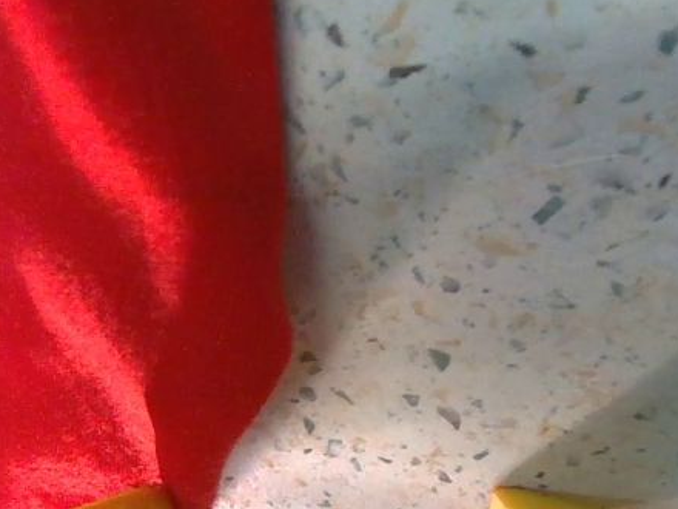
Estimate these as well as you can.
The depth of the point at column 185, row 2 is 2.4 in.
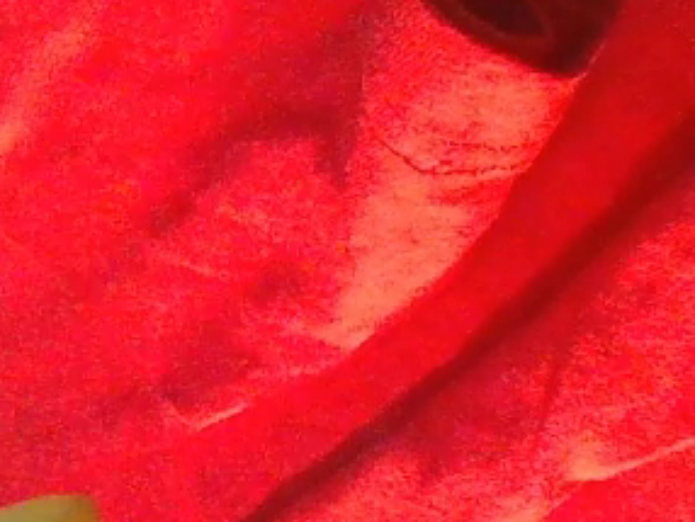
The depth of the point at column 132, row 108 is 8.3 in.
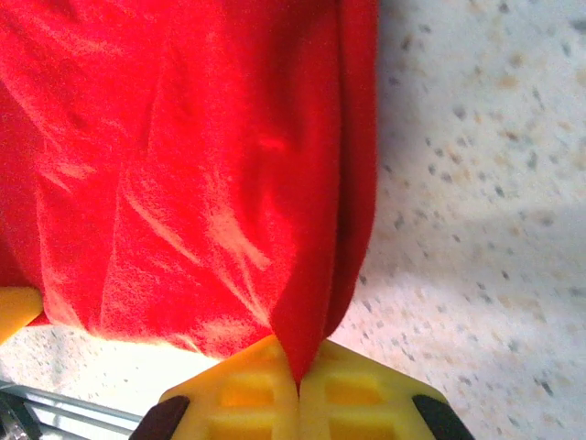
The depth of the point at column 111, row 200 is 5.9 in.
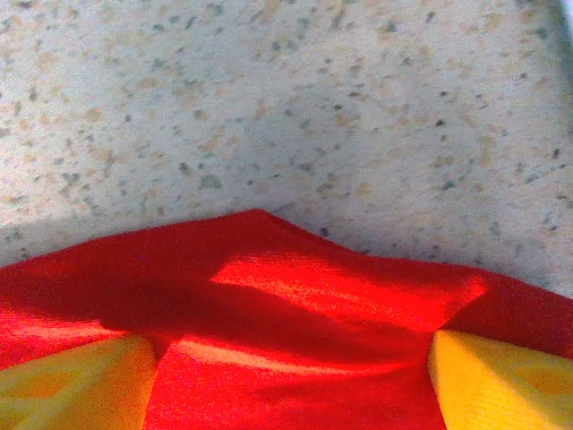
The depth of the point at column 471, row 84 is 3.2 in.
